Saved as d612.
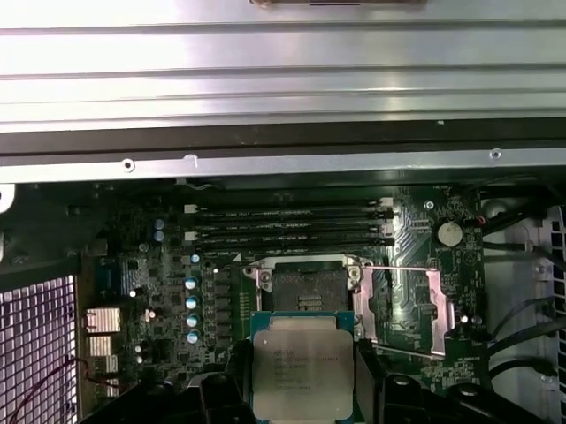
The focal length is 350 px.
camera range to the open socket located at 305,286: 27.7 cm
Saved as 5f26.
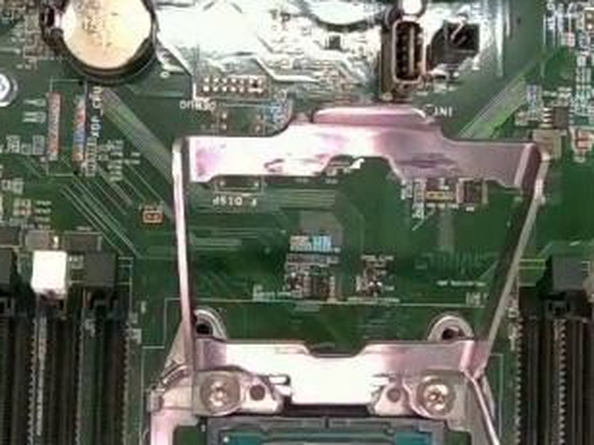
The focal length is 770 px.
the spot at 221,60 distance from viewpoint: 17.4 cm
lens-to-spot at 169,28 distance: 17.4 cm
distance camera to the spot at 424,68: 16.4 cm
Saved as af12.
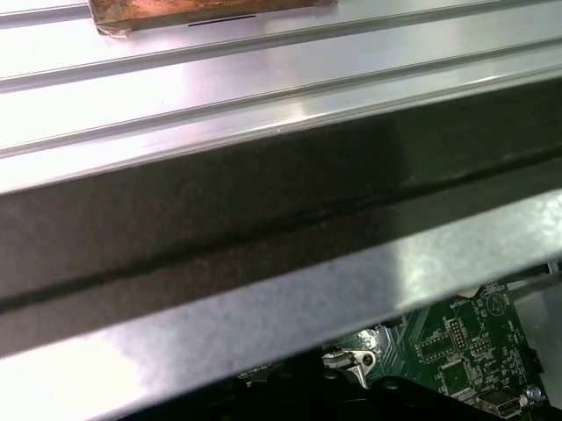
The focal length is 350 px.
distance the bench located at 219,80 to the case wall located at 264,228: 19.9 cm
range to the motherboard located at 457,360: 19.1 cm
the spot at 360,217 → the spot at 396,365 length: 18.1 cm
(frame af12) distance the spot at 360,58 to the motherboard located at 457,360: 19.3 cm
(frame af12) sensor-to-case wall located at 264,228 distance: 2.9 cm
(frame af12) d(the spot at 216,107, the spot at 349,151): 18.7 cm
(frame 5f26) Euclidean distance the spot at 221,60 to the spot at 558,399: 10.7 cm
